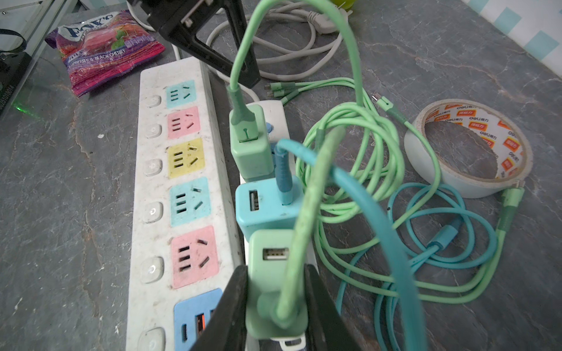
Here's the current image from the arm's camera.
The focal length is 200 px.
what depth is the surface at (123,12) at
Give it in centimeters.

34 centimeters

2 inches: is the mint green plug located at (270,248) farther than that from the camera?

yes

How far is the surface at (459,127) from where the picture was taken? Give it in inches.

8 inches

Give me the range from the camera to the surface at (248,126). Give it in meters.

0.13 meters

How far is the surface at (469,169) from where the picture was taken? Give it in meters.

0.19 meters

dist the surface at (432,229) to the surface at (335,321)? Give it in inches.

6 inches

